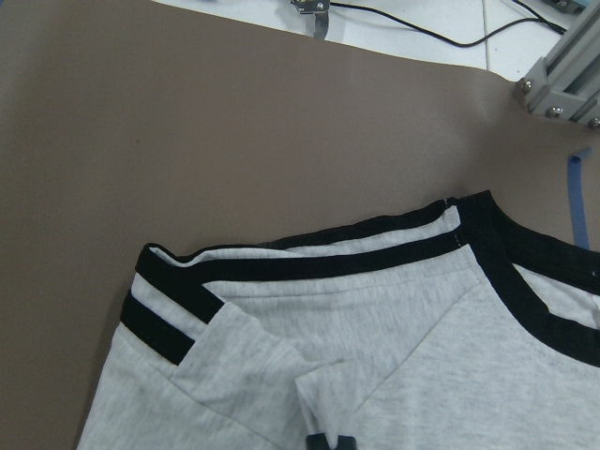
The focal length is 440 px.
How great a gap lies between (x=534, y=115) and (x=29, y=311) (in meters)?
0.332

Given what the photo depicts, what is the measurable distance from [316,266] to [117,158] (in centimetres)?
12.9

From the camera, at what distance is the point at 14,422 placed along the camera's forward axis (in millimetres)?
187

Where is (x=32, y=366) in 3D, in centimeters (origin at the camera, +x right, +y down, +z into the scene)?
(-12.2, 6.3, 19.7)

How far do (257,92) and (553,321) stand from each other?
0.223 meters

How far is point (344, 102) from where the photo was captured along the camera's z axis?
0.291m

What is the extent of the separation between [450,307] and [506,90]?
174mm

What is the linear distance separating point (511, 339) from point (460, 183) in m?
0.098

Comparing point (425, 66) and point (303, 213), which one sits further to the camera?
point (425, 66)

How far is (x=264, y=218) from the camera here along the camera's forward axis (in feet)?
0.807

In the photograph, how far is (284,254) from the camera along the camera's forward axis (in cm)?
23.4

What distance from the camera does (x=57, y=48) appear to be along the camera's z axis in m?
0.276

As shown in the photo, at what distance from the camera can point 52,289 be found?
21.3 centimetres

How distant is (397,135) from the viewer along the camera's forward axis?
285mm

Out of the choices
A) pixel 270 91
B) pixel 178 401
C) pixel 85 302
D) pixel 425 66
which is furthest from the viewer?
pixel 425 66

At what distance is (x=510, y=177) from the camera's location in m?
0.283

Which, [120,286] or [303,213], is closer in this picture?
[120,286]

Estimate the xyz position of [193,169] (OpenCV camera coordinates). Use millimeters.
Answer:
(-62, -34, 253)

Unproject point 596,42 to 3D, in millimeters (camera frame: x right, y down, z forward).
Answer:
(173, -108, 253)

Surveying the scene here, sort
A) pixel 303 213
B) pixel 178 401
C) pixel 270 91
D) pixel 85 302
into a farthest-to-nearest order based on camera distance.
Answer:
pixel 270 91 > pixel 303 213 > pixel 85 302 > pixel 178 401

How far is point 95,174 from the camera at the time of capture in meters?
0.243

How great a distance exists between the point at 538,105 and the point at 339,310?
20.3 cm
